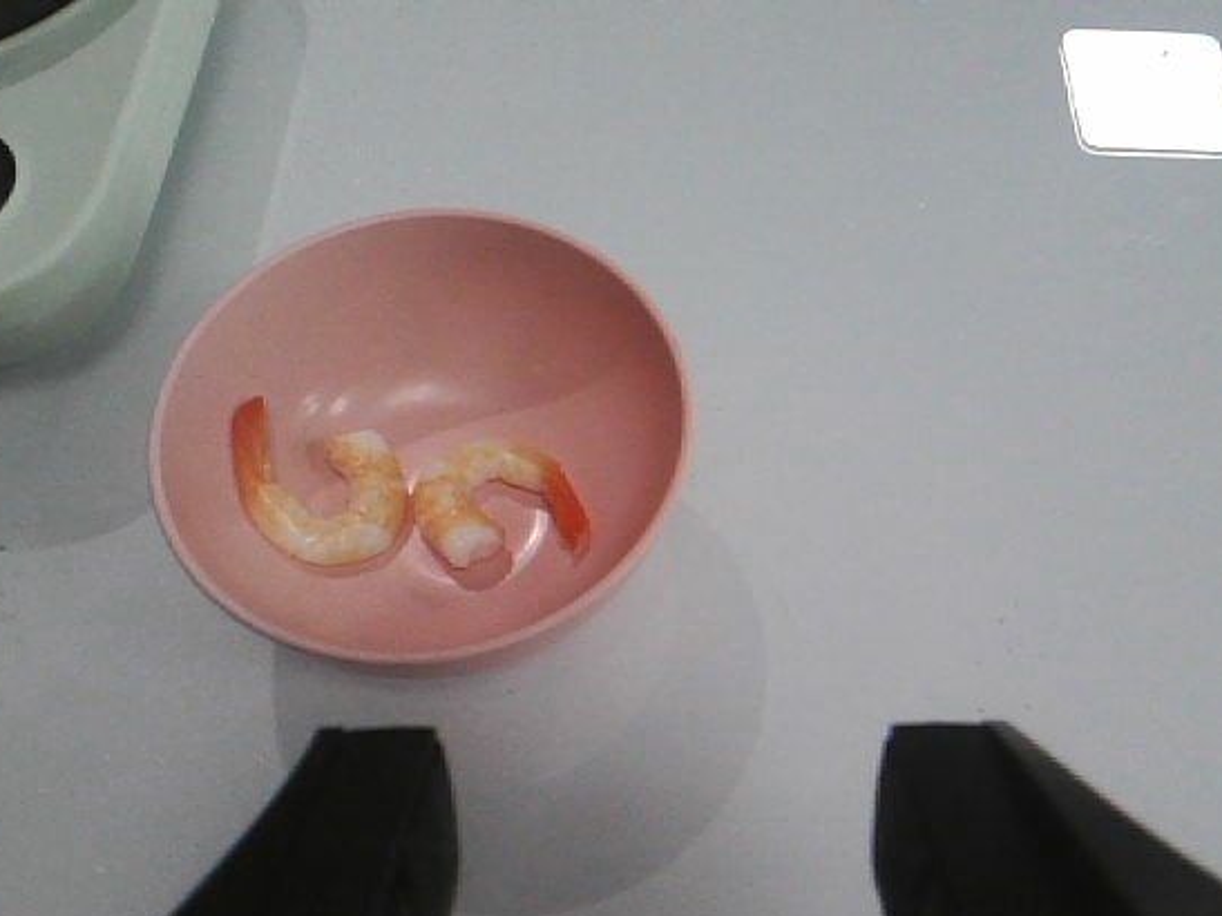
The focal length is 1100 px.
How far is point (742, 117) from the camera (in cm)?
41.4
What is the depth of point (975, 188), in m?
0.398
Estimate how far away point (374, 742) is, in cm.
10.6
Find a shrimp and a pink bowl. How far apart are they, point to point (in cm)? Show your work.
Shrimp: pixel (345, 537), depth ~ 30.9 cm
Pink bowl: pixel (434, 329), depth ~ 32.8 cm
Difference in the image plane ~ 6.5 cm
Depth difference = 32.8 - 30.9 = 1.9 cm
Straight-line distance = sqrt(difference in the image plane**2 + depth difference**2) = sqrt(6.5**2 + 1.9**2) = 6.8 cm
